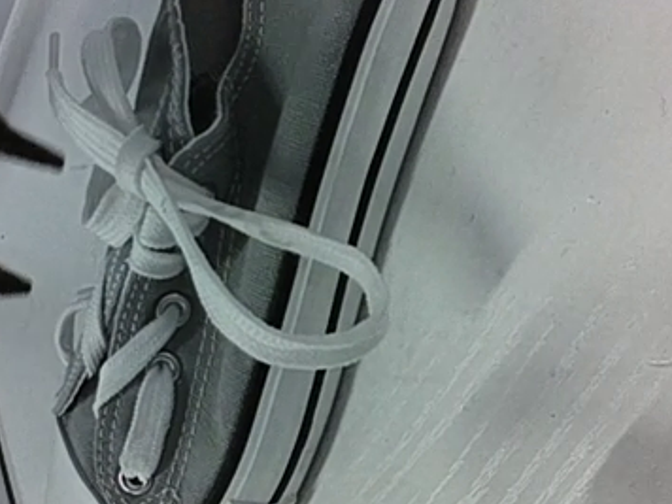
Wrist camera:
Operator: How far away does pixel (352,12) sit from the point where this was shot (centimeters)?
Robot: 13.7
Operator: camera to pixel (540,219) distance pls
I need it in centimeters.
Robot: 13.2
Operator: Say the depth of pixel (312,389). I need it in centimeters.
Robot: 15.8
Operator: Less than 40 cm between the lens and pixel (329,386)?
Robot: yes
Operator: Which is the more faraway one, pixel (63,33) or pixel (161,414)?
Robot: pixel (63,33)
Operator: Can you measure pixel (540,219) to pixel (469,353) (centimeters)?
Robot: 3.3
